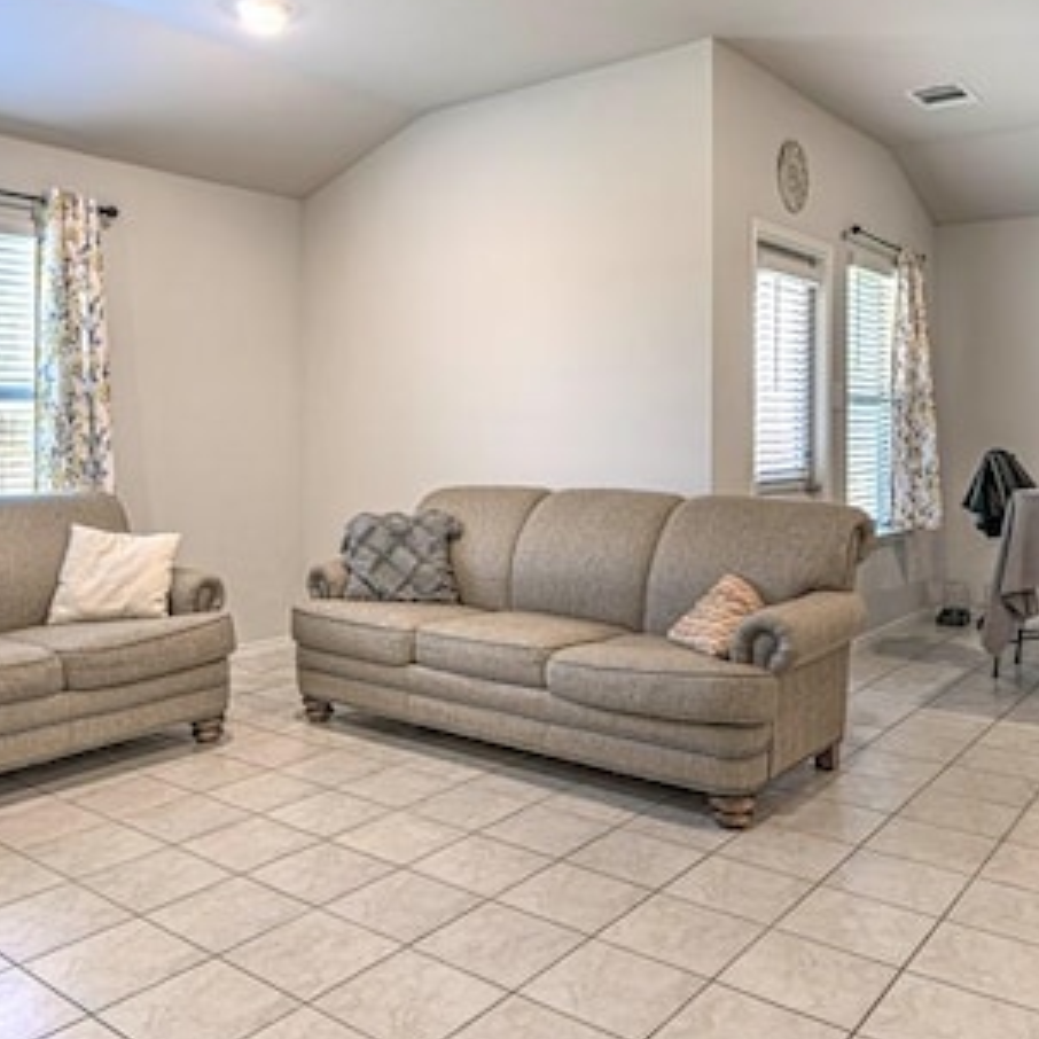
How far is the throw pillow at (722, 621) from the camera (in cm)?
362.7
